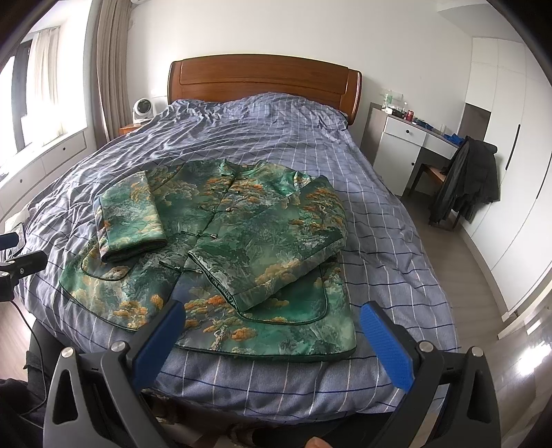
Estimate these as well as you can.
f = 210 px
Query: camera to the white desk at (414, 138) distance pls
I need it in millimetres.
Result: About 1346 mm.
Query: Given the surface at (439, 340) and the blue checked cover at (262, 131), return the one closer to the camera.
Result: The surface at (439, 340) is nearer the lens.
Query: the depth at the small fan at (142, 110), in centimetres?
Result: Looks like 165.5 cm.
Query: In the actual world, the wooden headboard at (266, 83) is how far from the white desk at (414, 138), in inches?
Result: About 54.3 in.
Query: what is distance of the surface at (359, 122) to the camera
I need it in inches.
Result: 69.8 in from the camera.
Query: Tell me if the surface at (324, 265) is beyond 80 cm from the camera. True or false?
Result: False
